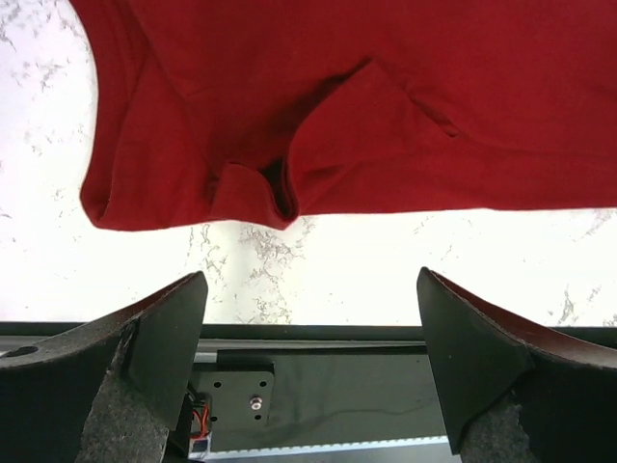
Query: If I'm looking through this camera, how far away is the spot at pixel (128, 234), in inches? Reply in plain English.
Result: The camera sees the spot at pixel (128, 234) at a depth of 10.7 in.
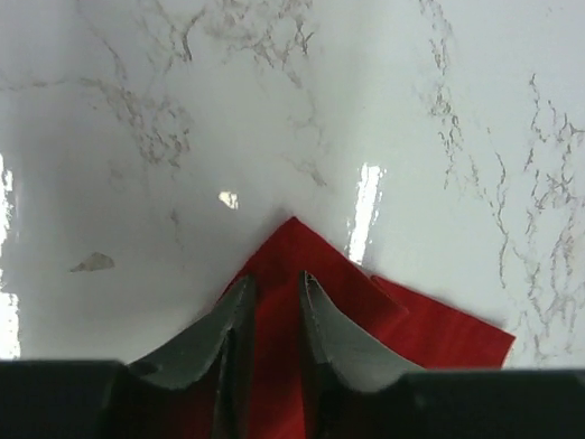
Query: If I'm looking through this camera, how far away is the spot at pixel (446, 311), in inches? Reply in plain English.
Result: The camera sees the spot at pixel (446, 311) at a depth of 7.8 in.
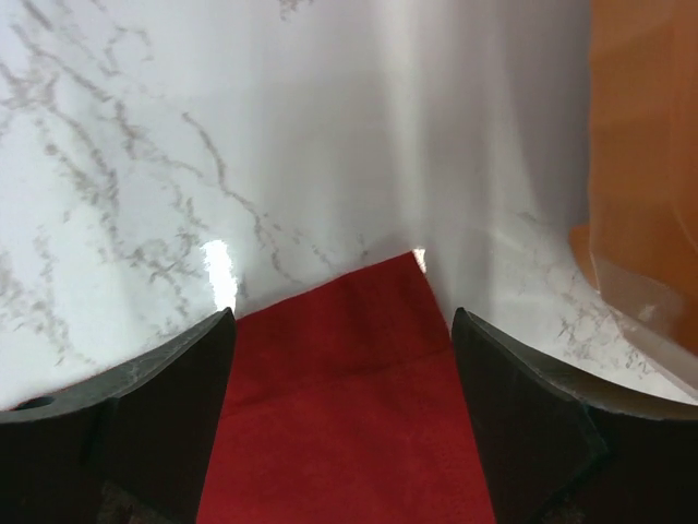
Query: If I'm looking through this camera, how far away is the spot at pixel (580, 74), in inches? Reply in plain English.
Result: The camera sees the spot at pixel (580, 74) at a depth of 5.4 in.
